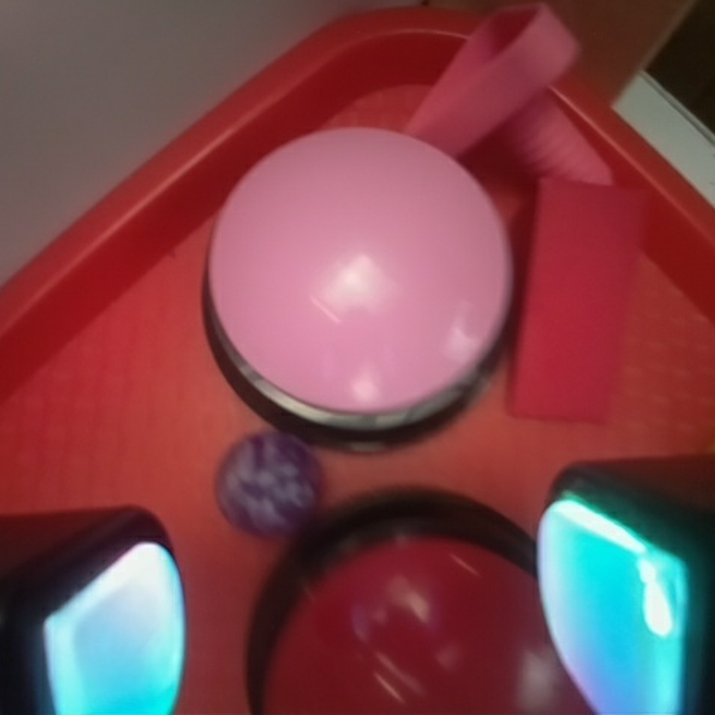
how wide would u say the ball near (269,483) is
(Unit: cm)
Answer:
2.7
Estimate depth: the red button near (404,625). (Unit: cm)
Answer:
10.6
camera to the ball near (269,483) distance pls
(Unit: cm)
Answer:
12.1
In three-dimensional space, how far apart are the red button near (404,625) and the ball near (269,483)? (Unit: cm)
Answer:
4.5
